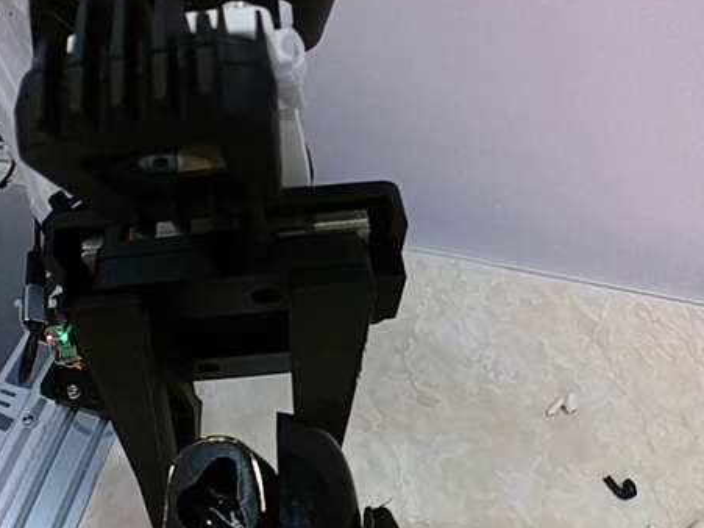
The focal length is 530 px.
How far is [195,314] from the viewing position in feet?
0.427

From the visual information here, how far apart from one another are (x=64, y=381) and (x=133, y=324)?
0.333 meters

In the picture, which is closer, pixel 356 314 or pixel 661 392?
pixel 356 314

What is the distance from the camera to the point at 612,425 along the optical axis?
0.430 metres

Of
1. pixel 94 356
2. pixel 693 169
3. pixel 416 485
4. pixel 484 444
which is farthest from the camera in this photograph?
pixel 693 169

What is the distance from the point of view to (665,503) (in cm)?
37.4

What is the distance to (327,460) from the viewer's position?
0.310 ft

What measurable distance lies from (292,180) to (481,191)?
451 mm

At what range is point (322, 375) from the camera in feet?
0.398

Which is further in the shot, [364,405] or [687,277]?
[687,277]

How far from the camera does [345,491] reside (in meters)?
0.092

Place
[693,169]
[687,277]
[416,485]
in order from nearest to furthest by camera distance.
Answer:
[416,485]
[693,169]
[687,277]

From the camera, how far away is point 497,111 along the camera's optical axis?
495 mm

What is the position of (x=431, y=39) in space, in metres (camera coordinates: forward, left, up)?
(0.455, -0.075, 0.204)

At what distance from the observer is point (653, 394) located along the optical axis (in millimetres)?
457

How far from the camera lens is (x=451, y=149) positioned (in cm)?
53.1

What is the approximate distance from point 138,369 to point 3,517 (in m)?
0.321

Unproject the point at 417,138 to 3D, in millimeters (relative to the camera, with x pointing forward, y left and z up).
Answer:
(527, -67, 127)

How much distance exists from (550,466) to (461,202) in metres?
0.293

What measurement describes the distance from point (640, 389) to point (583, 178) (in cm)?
22.6

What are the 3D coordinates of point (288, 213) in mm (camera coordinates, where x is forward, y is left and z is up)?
(137, 17, 13)

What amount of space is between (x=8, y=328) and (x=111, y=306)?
407 millimetres

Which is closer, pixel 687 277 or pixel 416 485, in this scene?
pixel 416 485
